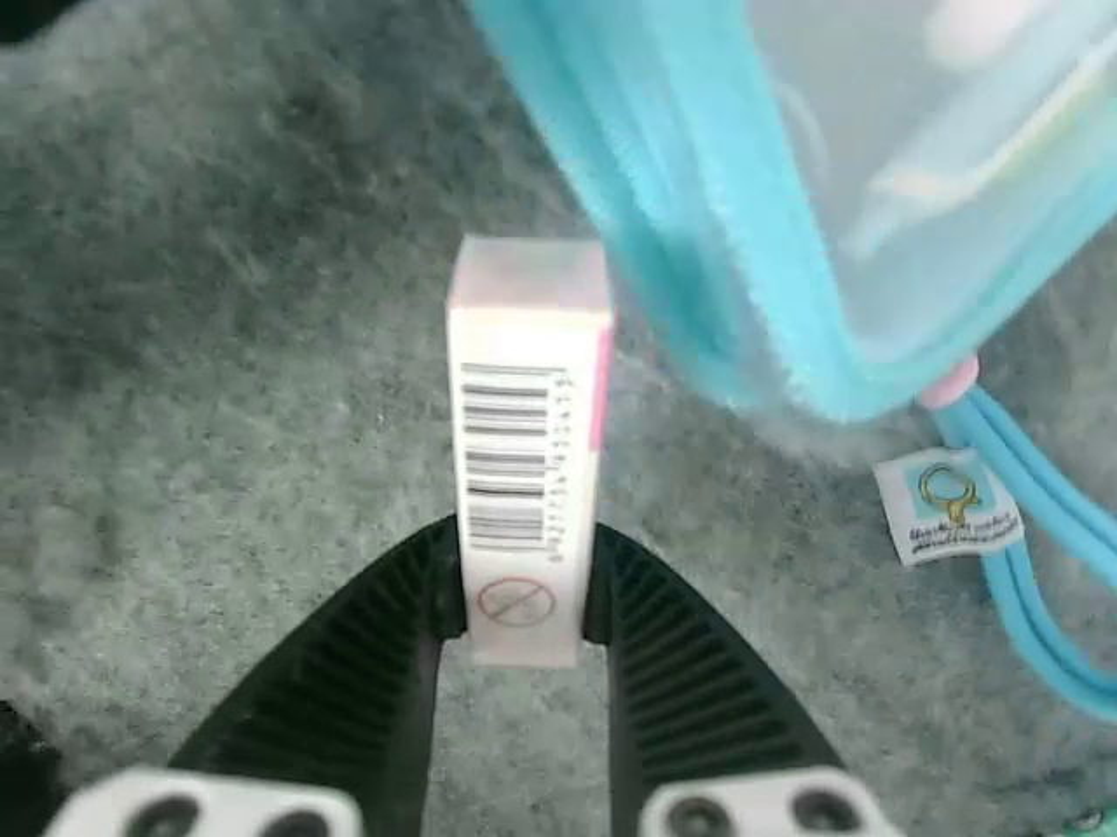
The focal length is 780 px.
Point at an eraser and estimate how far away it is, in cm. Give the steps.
Position in the image: (526, 438)
Edges: (454, 449), (599, 456)
Apparent size = √((599 - 454)² + (456 - 449)²) = 145 px
Actual size ≈ 1.9 cm
Depth = focal length · actual size / apparent size = 780 · 1.9 / 145 = 10.2 cm
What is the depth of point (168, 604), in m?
0.192
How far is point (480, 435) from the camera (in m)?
0.101
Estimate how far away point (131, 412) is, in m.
0.180
